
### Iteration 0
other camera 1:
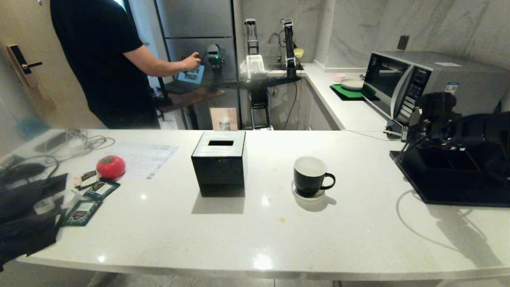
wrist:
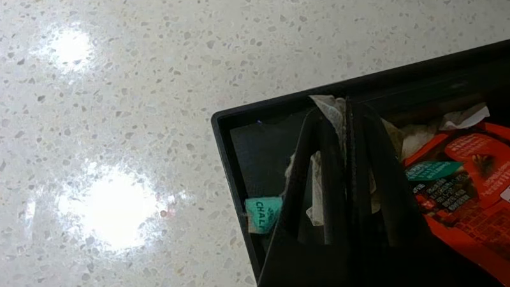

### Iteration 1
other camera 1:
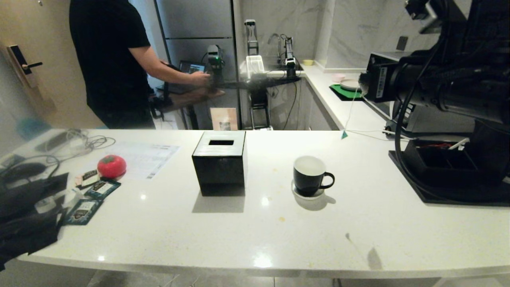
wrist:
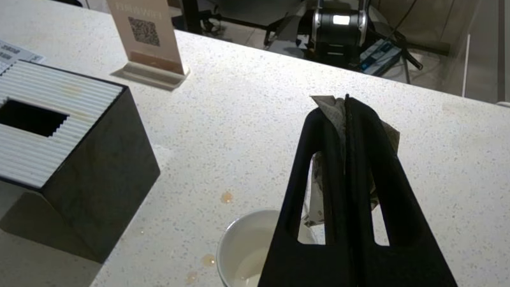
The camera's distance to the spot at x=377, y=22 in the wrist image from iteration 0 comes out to 25.1 cm.
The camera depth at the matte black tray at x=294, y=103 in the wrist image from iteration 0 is 21.4 cm.
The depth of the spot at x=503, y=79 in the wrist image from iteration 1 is 68.1 cm.
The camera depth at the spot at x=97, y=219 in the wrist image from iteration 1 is 45.1 cm.
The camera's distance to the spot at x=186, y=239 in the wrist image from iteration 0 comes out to 21.4 cm.
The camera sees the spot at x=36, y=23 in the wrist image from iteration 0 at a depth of 23.7 cm.
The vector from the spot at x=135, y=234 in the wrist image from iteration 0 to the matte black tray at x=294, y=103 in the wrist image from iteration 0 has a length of 10.3 cm.
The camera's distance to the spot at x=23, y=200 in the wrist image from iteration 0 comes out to 22.1 cm.
